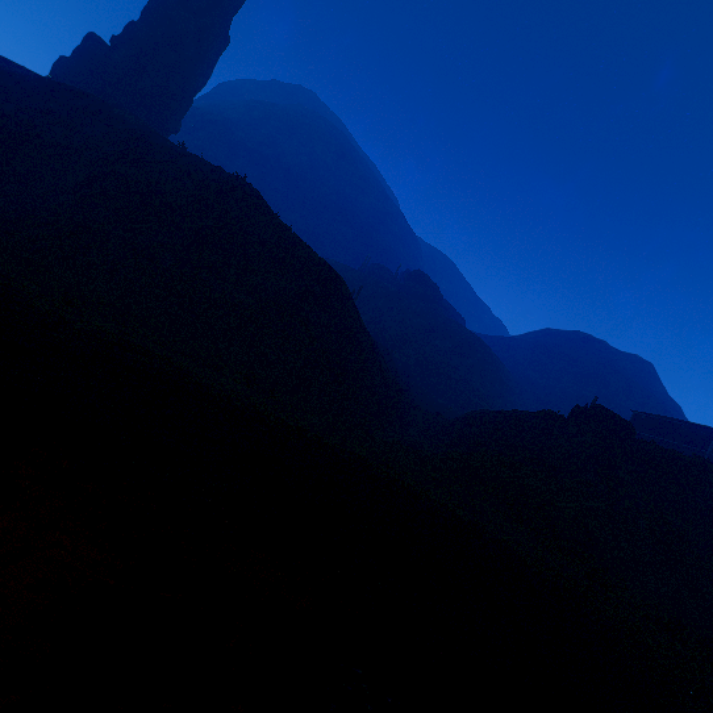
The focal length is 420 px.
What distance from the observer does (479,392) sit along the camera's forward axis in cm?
5897

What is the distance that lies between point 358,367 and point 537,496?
48.3 ft

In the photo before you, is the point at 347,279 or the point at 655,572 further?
the point at 347,279

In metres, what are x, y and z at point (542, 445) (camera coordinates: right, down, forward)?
(12.02, 5.73, 26.12)

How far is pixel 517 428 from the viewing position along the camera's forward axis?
28.8m

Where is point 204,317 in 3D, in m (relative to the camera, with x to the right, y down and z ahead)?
(-8.19, -2.06, 23.63)

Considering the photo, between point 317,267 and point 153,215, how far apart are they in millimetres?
10465

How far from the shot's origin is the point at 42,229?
72.9 ft

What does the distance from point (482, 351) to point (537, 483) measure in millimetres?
46106

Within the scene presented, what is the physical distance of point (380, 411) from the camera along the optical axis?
95.1 ft

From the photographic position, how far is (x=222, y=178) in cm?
3420

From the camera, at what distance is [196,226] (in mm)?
27826

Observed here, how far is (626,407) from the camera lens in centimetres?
7033

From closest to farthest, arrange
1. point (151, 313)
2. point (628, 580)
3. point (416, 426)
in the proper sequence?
1. point (628, 580)
2. point (151, 313)
3. point (416, 426)

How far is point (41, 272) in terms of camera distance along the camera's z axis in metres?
19.2

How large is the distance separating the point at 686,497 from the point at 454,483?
45.9ft

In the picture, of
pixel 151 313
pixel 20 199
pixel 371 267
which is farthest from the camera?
pixel 371 267

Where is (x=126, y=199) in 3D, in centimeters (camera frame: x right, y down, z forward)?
(-1368, -936, 2680)

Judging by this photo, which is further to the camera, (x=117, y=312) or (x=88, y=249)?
(x=88, y=249)

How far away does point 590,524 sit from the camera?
1823cm

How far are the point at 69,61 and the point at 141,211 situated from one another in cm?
3652

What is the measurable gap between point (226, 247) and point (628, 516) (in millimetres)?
27370

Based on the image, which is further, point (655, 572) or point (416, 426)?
point (416, 426)
